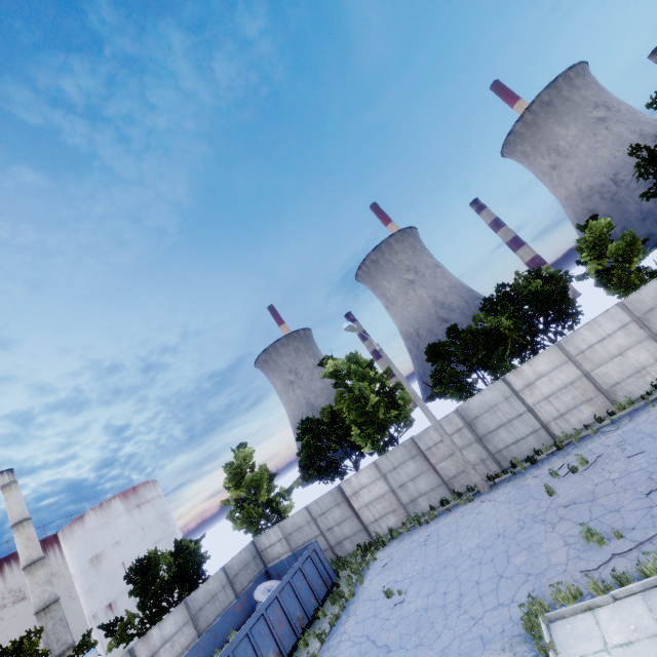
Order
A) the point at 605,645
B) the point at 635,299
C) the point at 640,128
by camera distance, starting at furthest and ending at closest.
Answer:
the point at 640,128, the point at 635,299, the point at 605,645

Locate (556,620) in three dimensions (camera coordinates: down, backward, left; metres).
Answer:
(6.60, -7.42, -5.16)

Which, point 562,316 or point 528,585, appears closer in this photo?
point 528,585

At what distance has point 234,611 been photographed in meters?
16.9

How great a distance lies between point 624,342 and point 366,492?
594 inches

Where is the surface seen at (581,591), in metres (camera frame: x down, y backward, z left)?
(6.06, -7.57, -5.83)

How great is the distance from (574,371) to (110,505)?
55.7m

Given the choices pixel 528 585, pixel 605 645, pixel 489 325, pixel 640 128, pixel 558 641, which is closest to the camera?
pixel 605 645

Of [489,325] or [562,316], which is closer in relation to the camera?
[562,316]

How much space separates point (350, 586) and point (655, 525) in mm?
12135

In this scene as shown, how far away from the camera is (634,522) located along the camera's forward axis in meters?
8.49

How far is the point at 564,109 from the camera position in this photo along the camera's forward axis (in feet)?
256

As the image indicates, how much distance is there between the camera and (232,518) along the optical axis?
949 inches

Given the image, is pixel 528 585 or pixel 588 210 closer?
pixel 528 585

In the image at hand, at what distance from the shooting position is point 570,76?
77.4 metres

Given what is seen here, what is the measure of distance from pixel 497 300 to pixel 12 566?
90.3 m

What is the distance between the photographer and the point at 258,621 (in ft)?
43.7

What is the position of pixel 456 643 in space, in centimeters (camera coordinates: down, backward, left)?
(831, -868, -338)

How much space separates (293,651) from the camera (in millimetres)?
13703

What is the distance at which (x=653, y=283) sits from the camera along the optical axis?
1402cm

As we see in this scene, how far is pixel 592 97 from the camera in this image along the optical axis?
76375mm

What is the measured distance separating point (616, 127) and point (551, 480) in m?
96.7

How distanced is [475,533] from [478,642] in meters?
5.20
